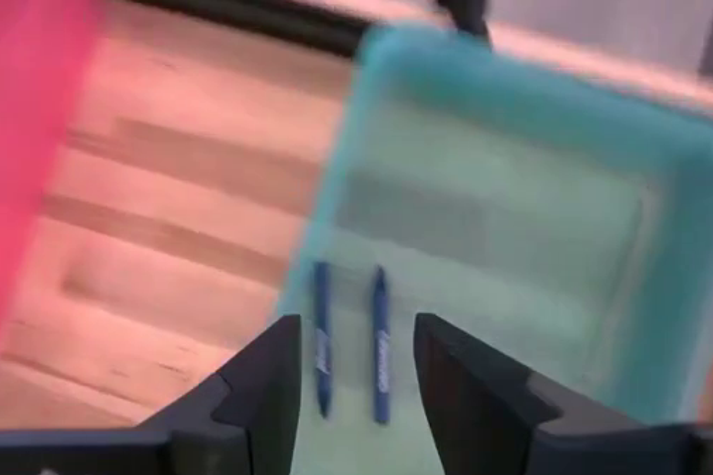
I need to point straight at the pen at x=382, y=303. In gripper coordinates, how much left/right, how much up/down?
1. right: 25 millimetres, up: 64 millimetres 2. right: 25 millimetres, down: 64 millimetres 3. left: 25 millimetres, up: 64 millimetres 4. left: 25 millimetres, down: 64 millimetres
2. right: 25 millimetres, down: 64 millimetres
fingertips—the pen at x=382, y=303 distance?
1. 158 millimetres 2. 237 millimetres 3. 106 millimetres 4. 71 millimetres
1. 158 millimetres
